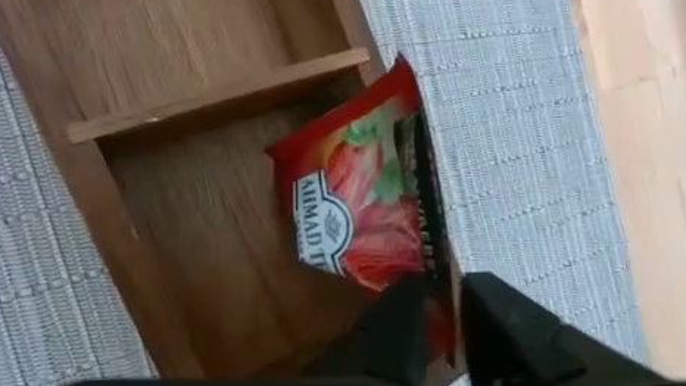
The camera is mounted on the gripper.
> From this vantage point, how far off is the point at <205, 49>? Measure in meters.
0.153
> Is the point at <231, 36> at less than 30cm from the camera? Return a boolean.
true
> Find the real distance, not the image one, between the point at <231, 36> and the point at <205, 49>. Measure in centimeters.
1.0
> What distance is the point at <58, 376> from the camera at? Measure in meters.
0.137
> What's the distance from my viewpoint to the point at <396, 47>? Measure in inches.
7.2
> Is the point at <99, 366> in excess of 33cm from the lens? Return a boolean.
false
